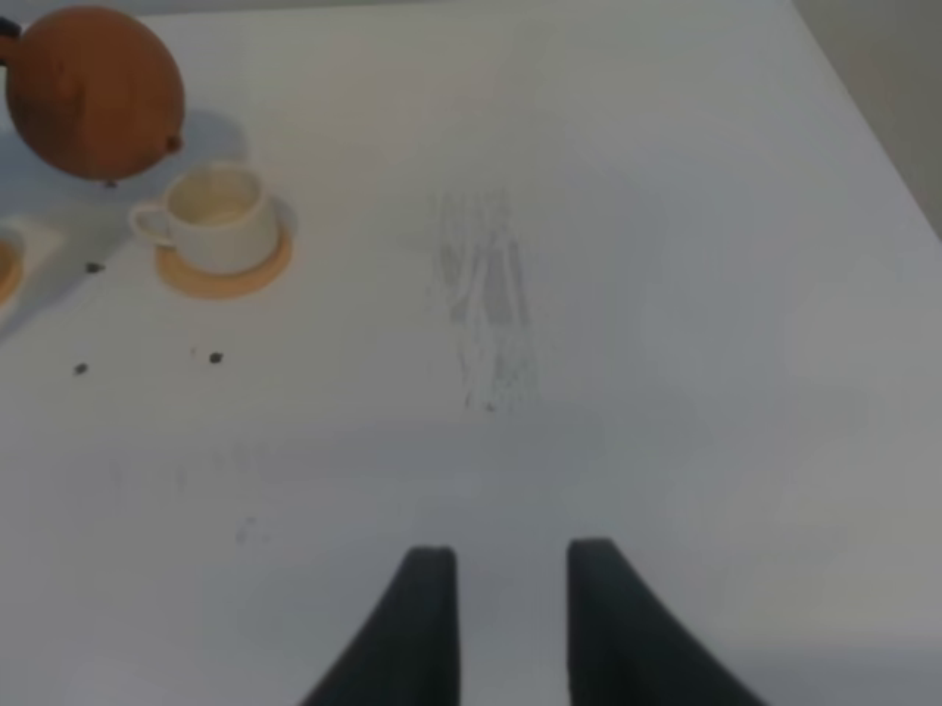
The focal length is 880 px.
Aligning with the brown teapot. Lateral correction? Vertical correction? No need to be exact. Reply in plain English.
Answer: Needs 0.17 metres to the left and 0.04 metres up to point at the brown teapot.
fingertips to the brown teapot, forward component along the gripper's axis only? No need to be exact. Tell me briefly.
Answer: About 0.33 metres.
